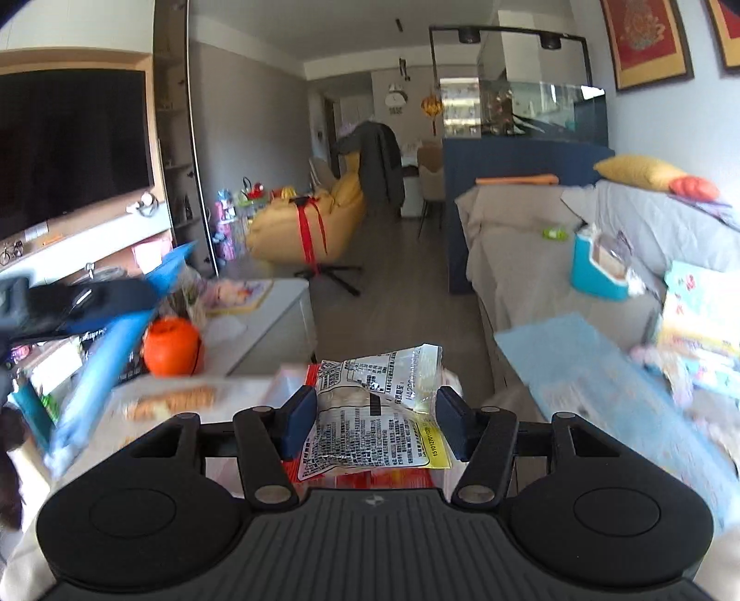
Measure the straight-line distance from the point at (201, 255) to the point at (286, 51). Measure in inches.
138in.
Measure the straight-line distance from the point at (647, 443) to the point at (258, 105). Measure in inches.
176in.
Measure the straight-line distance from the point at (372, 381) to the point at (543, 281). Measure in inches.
37in.
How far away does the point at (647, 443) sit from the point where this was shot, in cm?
36cm.
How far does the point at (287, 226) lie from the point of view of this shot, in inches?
69in.
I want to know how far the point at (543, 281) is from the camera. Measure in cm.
93cm.
